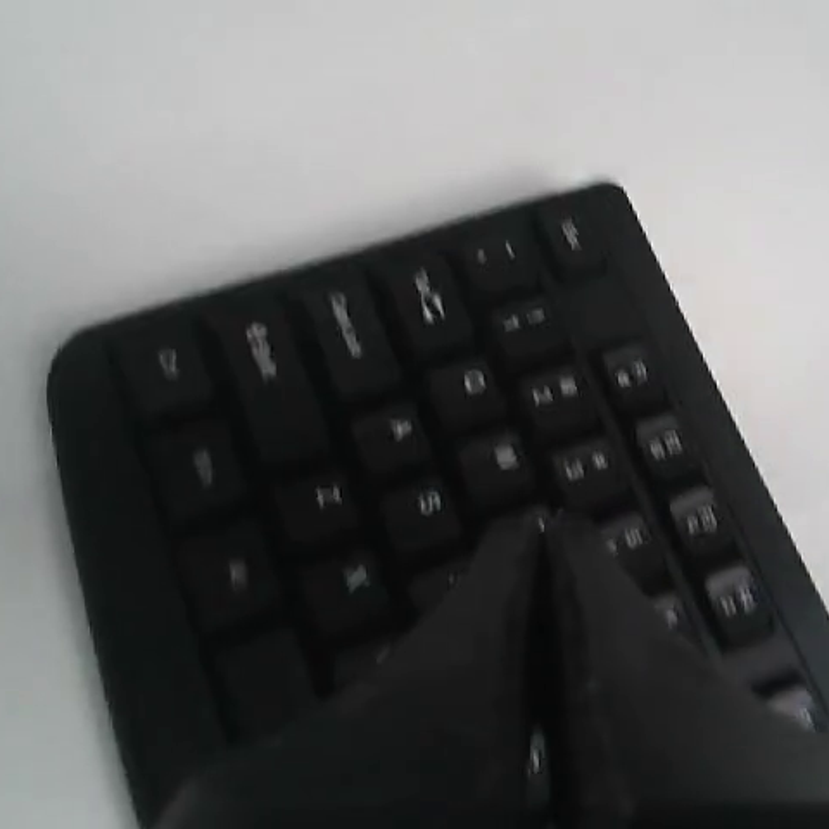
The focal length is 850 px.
[request] Quick one: lateral offset from the jaws to the keyboard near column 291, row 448?
[reply] left 0.051 meters
[request] What is the forward (approach-axis) distance from the jaw tips to the keyboard?
[reply] 0.062 meters
